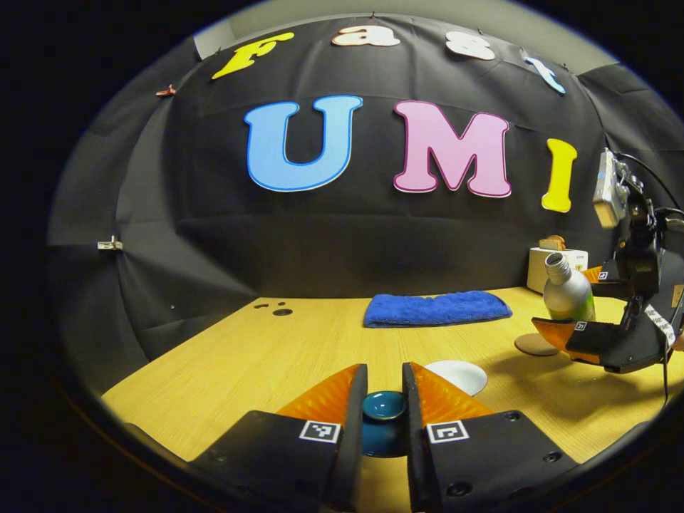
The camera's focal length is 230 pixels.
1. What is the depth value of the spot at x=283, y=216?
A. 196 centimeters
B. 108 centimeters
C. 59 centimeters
C
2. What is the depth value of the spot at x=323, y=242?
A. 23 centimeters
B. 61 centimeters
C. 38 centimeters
B
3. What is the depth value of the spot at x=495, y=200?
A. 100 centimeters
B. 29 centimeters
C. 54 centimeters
C
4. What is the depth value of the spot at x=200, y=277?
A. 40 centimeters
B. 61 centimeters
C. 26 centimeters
B
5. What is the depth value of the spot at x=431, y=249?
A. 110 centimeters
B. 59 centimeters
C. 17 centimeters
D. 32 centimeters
B
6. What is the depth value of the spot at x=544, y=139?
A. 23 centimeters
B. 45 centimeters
B
